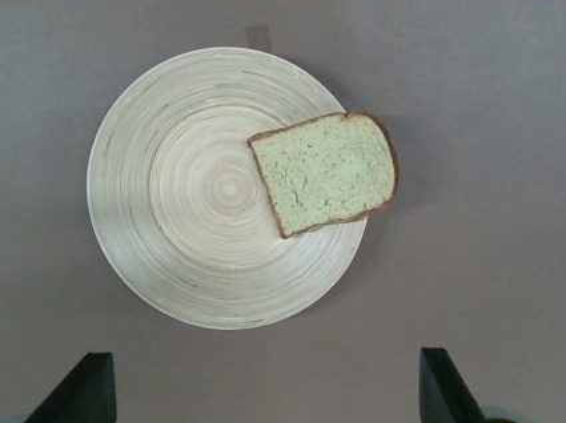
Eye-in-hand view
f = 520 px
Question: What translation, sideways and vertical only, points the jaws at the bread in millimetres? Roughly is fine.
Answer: 37 to the right, 27 up

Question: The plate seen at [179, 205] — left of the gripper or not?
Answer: yes

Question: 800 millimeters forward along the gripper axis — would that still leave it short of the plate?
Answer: no

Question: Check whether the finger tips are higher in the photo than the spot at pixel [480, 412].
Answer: yes

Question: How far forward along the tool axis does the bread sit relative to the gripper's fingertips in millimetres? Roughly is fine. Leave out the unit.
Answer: 361

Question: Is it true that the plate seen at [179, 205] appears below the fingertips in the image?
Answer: no

